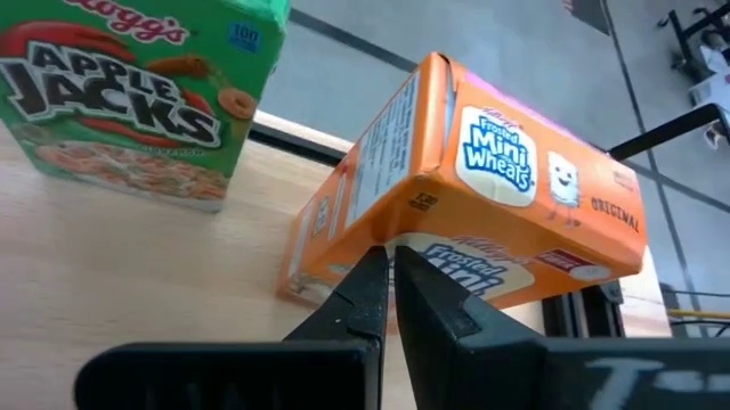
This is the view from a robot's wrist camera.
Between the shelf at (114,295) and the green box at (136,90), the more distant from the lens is the shelf.
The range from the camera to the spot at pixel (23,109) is eleven centimetres.
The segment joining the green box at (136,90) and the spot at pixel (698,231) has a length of three hundred centimetres.
